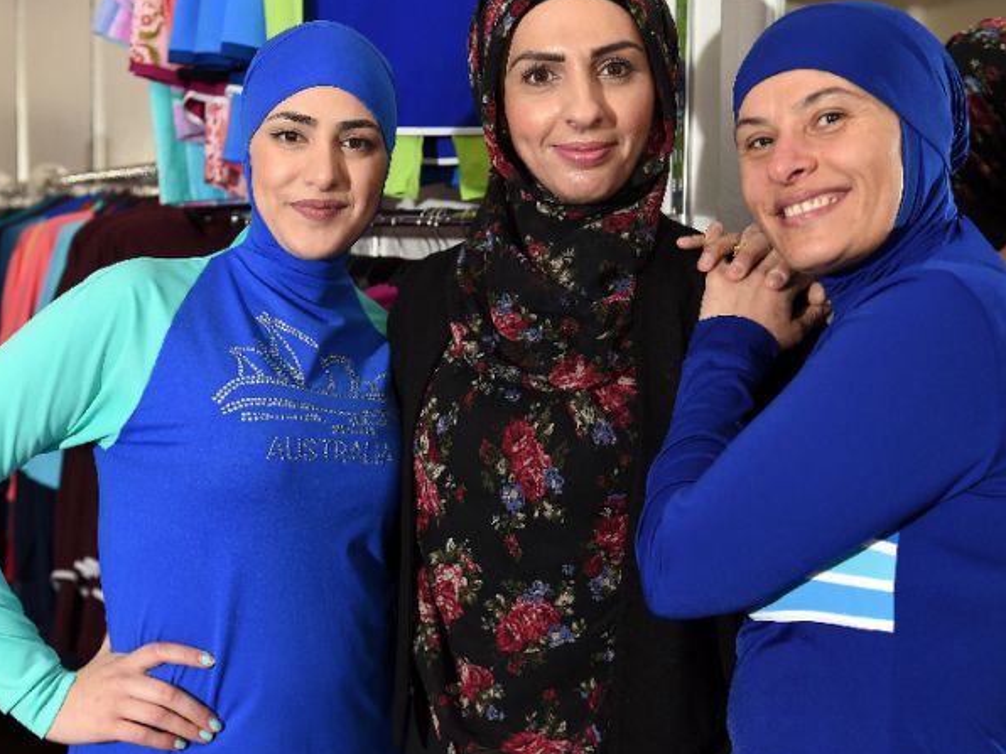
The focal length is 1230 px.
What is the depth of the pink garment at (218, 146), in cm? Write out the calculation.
Edge pixels: (219, 96), (228, 197)
True span ≈ 20.7 cm
Apparent span = sqrt((228 - 219)^2 + (197 - 96)^2) = 101 px
Distance from the camera = focal length * true span / apparent span = 1230 * 20.7 / 101 = 252.1 cm
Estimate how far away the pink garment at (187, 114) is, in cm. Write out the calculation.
Edge pixels: (185, 92), (185, 141)
True span ≈ 10.6 cm
Apparent span = 141 - 92 = 49 px
Distance from the camera = focal length * true span / apparent span = 1230 * 10.6 / 49 = 266.1 cm
